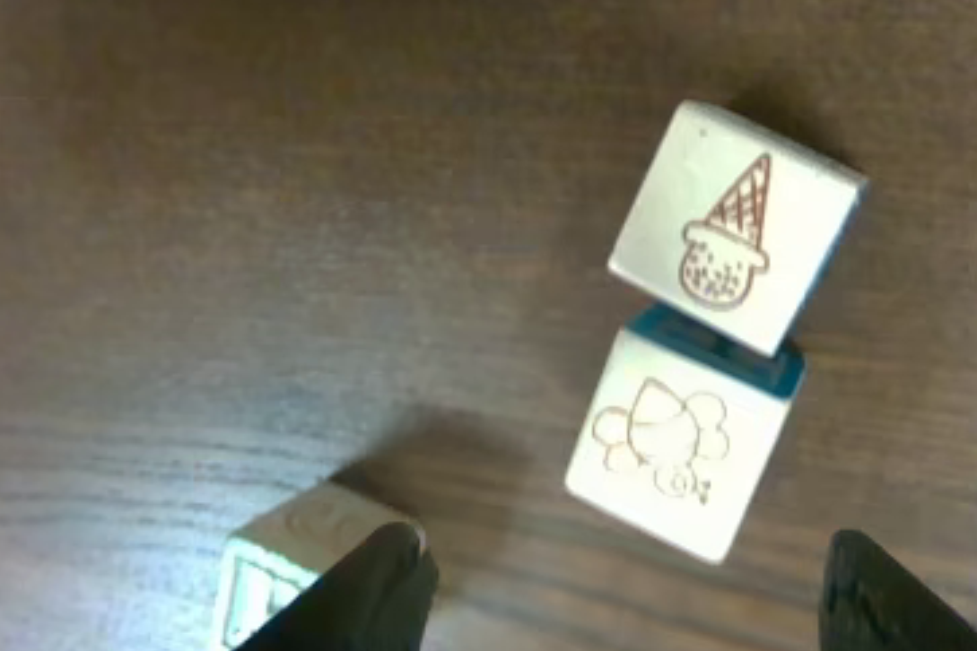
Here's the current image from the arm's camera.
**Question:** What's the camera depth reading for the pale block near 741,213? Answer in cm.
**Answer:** 13.4 centimeters

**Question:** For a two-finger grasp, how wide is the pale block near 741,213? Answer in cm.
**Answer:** 3.1 centimeters

